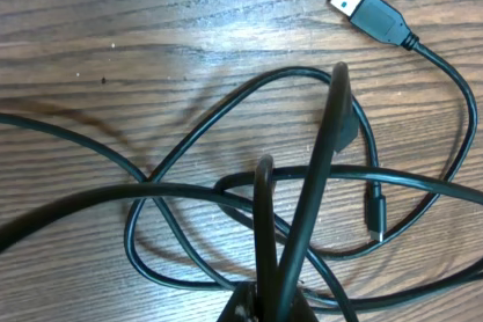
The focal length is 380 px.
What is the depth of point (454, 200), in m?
0.24
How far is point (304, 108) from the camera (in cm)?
19.3
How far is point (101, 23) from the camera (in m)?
0.16
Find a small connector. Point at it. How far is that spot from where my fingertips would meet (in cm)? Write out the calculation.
Where the fingertips would meet: at (272, 304), depth ~ 9.5 cm
Small connector: at (372, 14), depth ~ 17.7 cm
Forward = object depth - fingertip depth = 17.7 - 9.5 = 8.2 cm
Right of the fingertips ~ 4.6 cm
Down from the fingertips ~ -10.7 cm
Distance = sqrt(forward**2 + right**2 + down**2) = sqrt(8.2**2 + 4.6**2 + (-10.7)**2) = 14.2 cm
